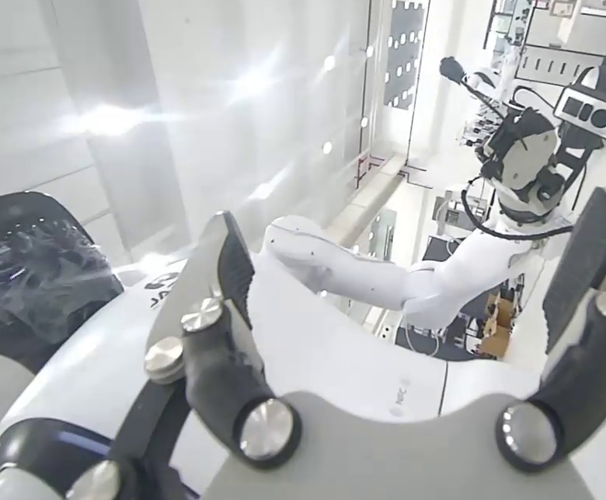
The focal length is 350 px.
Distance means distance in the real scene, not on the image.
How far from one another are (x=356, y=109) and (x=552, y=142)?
7.593m

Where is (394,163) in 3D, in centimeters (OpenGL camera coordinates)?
(207.2, 196.9, -757.8)

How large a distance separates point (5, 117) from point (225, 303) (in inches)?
140.10

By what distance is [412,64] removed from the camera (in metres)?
6.585

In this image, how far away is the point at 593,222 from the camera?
87 millimetres

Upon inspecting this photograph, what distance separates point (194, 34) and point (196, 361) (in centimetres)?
455.0

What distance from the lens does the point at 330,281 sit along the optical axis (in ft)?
1.949

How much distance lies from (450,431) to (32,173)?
12.460 ft

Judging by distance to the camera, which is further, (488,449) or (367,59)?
(367,59)

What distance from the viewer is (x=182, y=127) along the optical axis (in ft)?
13.516

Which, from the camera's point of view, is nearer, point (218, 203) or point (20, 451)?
point (20, 451)

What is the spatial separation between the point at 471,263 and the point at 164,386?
19.91 inches

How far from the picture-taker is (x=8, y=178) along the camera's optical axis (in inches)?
121.71

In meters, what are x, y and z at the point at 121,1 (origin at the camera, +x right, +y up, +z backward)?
(-1.532, 2.172, -3.232)

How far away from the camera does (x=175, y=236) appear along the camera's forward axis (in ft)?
16.149

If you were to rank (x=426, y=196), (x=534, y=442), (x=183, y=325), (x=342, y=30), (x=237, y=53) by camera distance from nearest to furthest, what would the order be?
(x=534, y=442)
(x=183, y=325)
(x=237, y=53)
(x=342, y=30)
(x=426, y=196)

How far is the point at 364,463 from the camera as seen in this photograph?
0.071m

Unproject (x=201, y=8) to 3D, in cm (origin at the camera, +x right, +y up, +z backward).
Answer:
(-108.6, 262.3, -379.5)

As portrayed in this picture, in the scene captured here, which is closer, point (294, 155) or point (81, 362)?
point (81, 362)

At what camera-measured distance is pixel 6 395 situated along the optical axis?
3.640 metres

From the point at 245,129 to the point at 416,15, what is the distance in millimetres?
4397

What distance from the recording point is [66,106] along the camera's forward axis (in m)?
3.323

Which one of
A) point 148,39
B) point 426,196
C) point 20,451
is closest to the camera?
point 20,451
